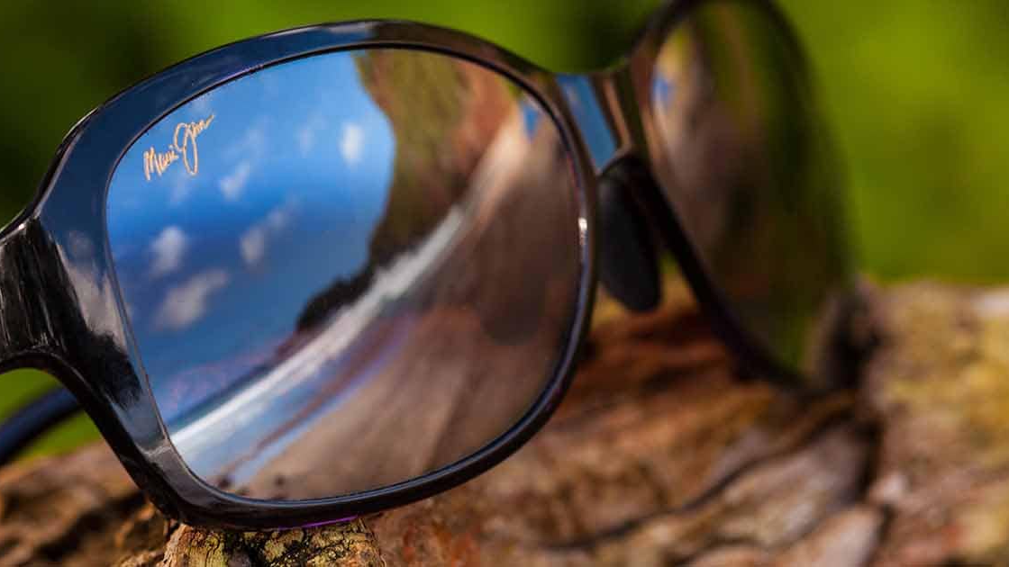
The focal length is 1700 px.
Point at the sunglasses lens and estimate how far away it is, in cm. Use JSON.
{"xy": [349, 271], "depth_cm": 20.0}
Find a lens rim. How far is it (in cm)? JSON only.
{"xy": [105, 311], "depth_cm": 17.7}
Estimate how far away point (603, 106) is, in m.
0.23
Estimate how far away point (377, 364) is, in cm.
20.1
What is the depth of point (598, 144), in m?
0.23
